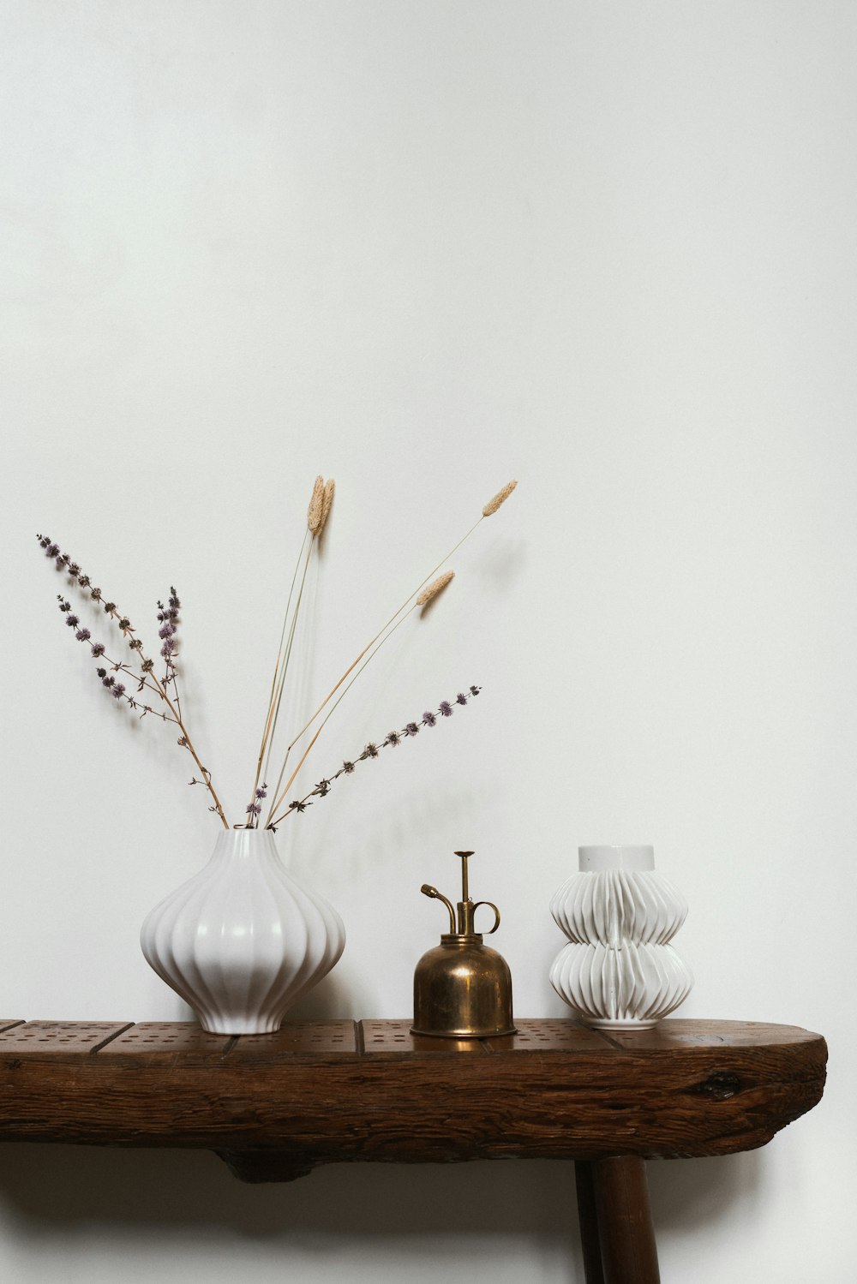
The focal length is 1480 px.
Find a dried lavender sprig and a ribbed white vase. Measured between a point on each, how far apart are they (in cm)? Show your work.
Dried lavender sprig: at (134, 646), depth ≈ 114.0 cm
Ribbed white vase: at (243, 938), depth ≈ 100.5 cm
Gap across the image ≈ 22.2 cm
Depth gap = 114.0 - 100.5 = 13.5 cm
Total distance = sqrt(gap across the image^2 + depth gap^2) = sqrt(22.2^2 + 13.5^2) = 26.0 cm
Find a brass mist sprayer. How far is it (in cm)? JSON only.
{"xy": [463, 976], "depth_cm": 103.5}
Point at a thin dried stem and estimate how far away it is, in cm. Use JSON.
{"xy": [277, 668], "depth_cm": 117.8}
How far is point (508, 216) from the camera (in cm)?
125.7
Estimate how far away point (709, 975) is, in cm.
114.4
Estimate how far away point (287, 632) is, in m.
1.187
